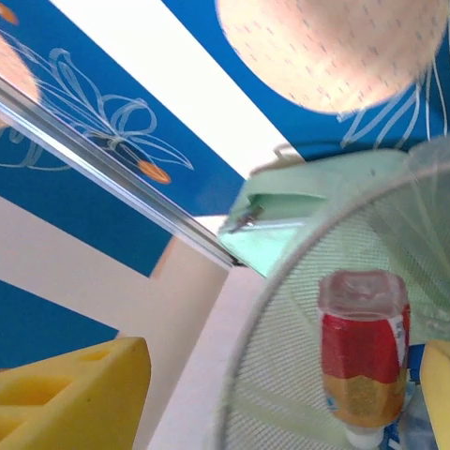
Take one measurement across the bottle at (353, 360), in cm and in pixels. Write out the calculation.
Physical size ≈ 5.2 cm
Edge pixels: (321, 360), (406, 360)
Size in the image = 406 − 321 = 85 px
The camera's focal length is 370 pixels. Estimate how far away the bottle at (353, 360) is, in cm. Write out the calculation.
Distance = focal length × physical size / size in the image = 370 × 5.2 / 85 = 22.6 cm
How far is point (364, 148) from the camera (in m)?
0.36
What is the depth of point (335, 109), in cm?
33.0
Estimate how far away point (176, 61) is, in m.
0.36
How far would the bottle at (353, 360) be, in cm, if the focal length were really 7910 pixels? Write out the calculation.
Distance = focal length × physical size / size in the image = 7910 × 5.2 / 85 = 483.9 cm
